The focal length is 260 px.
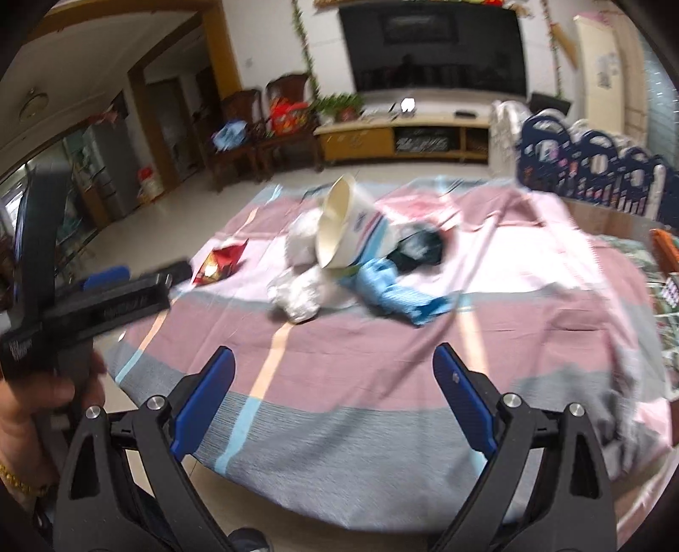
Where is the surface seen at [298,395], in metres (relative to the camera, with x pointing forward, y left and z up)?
(0.212, 0.034, -0.106)

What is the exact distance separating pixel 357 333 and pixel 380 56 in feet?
8.38

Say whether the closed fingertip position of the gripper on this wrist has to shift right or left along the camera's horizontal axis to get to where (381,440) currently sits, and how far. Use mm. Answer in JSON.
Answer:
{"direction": "right", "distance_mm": 32}

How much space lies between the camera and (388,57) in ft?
5.63

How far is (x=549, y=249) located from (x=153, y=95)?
5.22 metres

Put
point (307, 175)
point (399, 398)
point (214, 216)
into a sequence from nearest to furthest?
point (399, 398) < point (214, 216) < point (307, 175)

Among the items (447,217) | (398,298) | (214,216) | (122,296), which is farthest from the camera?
(214,216)

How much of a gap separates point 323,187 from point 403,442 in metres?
0.51

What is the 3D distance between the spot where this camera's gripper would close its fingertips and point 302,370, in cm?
12.0

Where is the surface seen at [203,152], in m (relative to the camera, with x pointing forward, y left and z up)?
(3.812, 2.358, 2.176)

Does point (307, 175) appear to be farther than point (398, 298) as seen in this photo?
Yes

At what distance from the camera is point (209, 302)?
0.33 metres

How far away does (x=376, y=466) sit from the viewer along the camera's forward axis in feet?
0.50

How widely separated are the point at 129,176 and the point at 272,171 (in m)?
2.90

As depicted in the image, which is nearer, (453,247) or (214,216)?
(453,247)

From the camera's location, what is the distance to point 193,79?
10.644 feet

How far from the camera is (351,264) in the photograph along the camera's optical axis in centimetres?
27.4

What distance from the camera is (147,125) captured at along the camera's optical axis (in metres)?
2.87

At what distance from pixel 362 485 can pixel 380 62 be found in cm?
268.3

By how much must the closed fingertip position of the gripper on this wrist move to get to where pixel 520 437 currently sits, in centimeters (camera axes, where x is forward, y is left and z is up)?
(-7.9, -5.1, -1.0)

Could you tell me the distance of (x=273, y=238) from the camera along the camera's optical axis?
0.43 metres

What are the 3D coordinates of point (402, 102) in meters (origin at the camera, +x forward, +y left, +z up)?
(1.874, -0.571, 1.521)

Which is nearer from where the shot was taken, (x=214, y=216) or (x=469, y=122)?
(x=469, y=122)

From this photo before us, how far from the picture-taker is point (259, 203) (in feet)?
1.88

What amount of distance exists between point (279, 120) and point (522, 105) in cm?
227.7

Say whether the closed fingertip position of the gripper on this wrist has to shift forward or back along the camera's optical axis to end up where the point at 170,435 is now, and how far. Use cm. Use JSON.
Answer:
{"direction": "back", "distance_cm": 7.1}

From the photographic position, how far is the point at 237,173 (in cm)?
275.9
